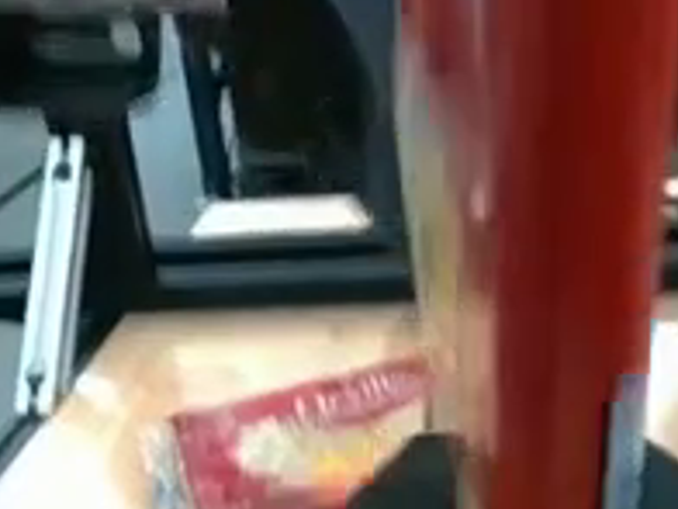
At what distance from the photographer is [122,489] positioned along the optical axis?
1.562ft

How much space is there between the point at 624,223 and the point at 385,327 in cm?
52.6

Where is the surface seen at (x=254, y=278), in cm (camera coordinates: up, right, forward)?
(-1.4, -4.6, 63.3)

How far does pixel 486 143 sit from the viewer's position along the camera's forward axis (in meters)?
0.067

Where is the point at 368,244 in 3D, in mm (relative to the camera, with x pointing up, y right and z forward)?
(6, 18, 650)

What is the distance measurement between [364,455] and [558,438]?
0.379 metres

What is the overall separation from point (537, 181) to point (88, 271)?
0.576 metres

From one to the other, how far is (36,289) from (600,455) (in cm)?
53.8

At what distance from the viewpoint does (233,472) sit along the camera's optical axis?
0.447 m

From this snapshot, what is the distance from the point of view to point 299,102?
188 millimetres

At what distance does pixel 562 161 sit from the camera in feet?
0.211

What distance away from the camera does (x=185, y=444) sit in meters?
0.473

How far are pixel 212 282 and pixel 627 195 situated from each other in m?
0.579

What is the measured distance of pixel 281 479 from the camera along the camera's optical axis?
43.7 cm

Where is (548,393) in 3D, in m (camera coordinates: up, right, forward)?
(-0.009, 0.013, 0.071)

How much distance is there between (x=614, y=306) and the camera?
2.69 inches

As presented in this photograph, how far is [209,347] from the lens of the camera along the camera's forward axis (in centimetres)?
59.5
